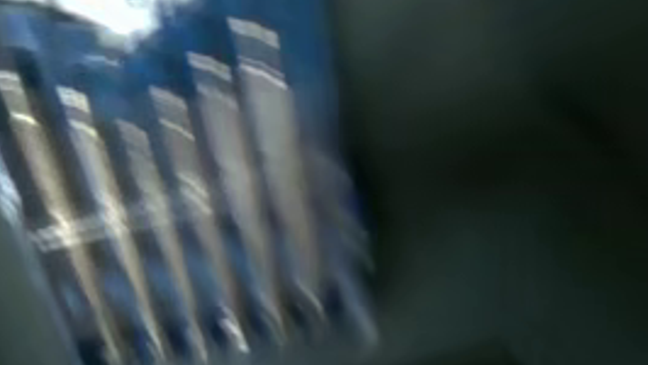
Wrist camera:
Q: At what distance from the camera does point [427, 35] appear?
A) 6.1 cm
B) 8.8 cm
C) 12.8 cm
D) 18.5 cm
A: D)
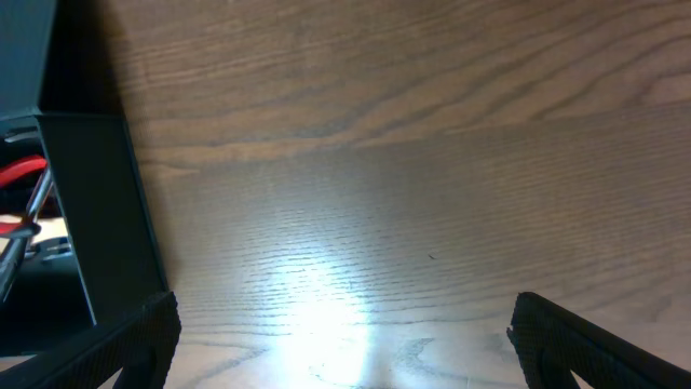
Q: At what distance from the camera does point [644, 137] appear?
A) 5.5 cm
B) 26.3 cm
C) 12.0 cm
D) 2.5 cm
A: B)
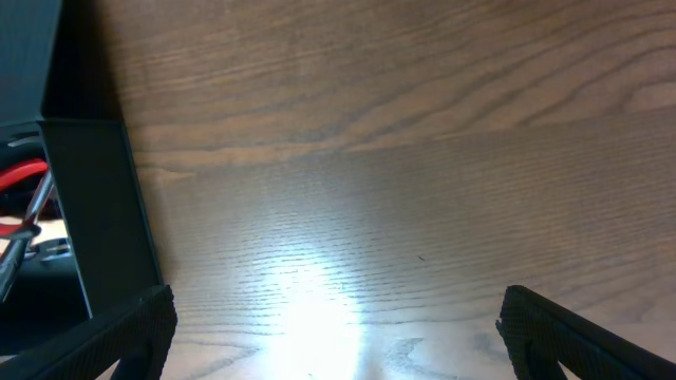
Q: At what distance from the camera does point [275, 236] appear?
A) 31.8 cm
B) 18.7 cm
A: A)
